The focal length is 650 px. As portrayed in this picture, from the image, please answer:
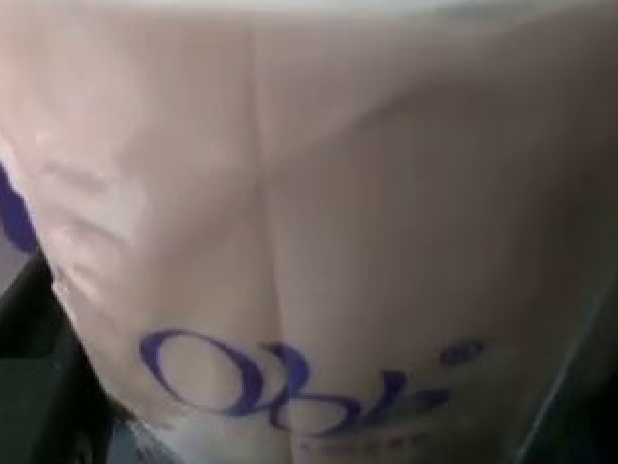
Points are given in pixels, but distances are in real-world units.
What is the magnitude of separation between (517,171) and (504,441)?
0.042 metres

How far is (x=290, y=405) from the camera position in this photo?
0.068 m

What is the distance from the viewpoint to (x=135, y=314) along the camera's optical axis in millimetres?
64

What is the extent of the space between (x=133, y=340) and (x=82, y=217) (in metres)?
0.016

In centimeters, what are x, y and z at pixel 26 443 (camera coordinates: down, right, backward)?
(2.3, -3.1, -7.1)

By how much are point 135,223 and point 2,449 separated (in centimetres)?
3.4

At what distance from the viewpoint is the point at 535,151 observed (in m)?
0.048

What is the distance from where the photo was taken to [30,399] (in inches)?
2.97

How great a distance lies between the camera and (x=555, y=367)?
7.1 cm

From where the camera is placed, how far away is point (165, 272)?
2.29 inches

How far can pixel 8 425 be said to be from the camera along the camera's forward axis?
0.238 ft

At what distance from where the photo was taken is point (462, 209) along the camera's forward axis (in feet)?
0.164

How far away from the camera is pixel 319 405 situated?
0.067 metres

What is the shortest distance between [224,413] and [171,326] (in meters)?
0.014

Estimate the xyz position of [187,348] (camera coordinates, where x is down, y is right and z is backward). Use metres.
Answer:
(0.012, -0.012, -0.066)

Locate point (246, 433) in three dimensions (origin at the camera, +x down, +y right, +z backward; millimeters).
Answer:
(22, -7, -73)
